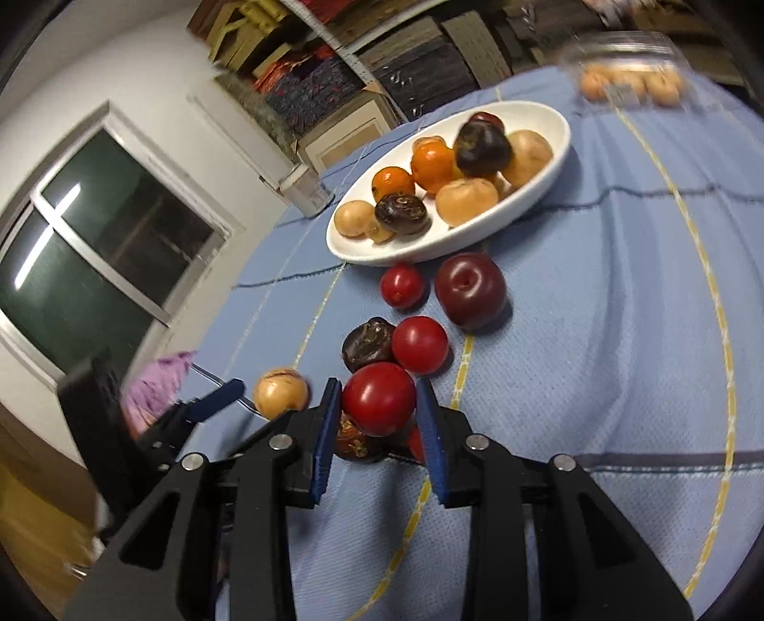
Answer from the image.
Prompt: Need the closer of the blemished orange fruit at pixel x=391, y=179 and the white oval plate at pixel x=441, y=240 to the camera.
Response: The white oval plate

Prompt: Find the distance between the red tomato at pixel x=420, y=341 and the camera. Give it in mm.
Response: 150mm

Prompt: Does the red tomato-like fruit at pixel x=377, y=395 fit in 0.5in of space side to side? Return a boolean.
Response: False

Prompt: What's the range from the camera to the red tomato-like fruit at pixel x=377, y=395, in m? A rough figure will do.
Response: 0.11m

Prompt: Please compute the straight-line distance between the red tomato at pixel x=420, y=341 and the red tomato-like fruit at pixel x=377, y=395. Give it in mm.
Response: 45mm

